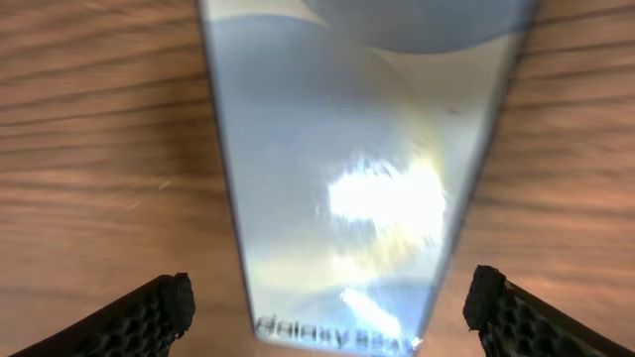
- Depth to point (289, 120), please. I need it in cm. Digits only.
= 10.1
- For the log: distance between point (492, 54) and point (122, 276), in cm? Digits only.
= 18.0
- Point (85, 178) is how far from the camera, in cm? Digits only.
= 12.6
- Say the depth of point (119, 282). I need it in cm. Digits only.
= 16.2
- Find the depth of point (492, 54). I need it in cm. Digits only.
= 8.3
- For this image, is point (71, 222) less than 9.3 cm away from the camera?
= No.
